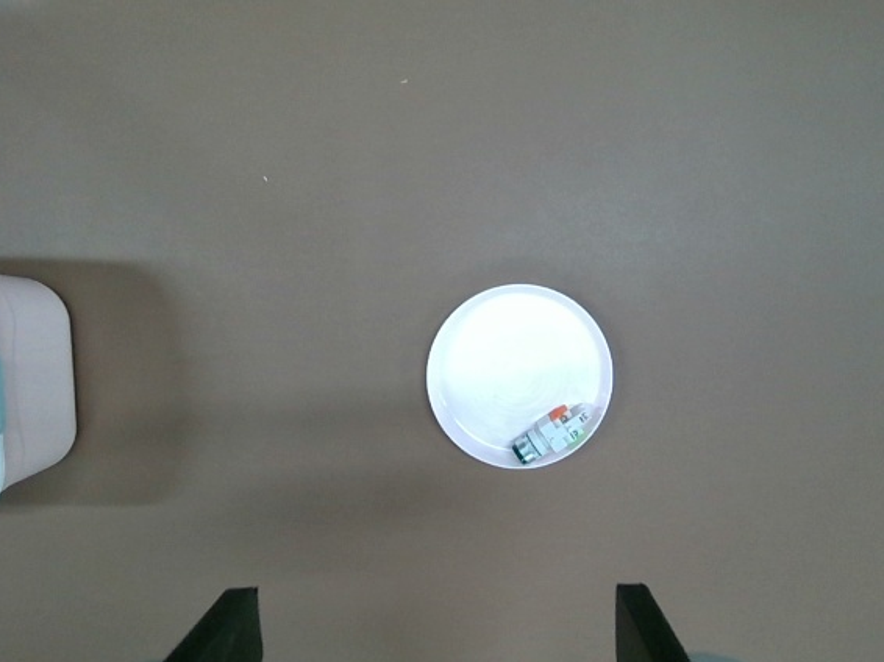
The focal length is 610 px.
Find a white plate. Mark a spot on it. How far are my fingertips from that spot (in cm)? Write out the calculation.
Where the fingertips would meet: pixel (438, 597), depth ≈ 16.4 cm
White plate: pixel (517, 352), depth ≈ 61.1 cm
Ahead = object depth - fingertip depth = 61.1 - 16.4 = 44.7 cm
Right of the fingertips ≈ 5.1 cm
Down from the fingertips ≈ -8.5 cm
Distance = √(ahead² + right² + down²) = √(44.7² + 5.1² + (-8.5)²) = 45.8 cm
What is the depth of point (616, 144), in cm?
58.5
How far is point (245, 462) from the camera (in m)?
0.636
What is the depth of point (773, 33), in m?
0.568
